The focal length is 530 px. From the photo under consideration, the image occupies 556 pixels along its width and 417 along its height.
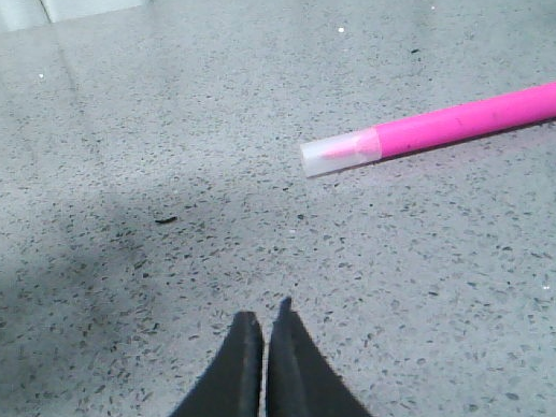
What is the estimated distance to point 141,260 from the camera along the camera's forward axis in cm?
21.2

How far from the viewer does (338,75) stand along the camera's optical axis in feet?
1.059

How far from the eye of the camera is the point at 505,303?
167mm

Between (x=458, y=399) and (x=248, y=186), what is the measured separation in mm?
130

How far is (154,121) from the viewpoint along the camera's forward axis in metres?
0.313

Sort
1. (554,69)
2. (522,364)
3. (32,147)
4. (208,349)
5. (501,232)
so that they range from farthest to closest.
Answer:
(32,147) > (554,69) > (501,232) > (208,349) > (522,364)

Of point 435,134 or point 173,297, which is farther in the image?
point 435,134

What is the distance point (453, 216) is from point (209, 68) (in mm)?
224

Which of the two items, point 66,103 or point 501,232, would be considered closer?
point 501,232

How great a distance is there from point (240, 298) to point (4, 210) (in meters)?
0.145

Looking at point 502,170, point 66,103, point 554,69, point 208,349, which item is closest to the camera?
point 208,349

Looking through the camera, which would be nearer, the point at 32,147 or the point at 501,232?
the point at 501,232

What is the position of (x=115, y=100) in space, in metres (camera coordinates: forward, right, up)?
(0.349, -0.108, 0.072)

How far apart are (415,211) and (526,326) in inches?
2.47

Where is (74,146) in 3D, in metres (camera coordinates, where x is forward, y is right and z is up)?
(0.303, -0.117, 0.036)

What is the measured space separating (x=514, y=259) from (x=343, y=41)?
0.231m

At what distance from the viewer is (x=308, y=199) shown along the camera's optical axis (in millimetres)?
227

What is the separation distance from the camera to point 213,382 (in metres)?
0.084

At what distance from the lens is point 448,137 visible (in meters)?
0.238

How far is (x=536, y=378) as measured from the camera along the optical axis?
0.478 ft

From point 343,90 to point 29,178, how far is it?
0.588ft

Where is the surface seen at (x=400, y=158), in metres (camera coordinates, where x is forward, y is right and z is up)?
(0.241, 0.055, 0.023)

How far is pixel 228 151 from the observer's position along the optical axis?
0.889 feet
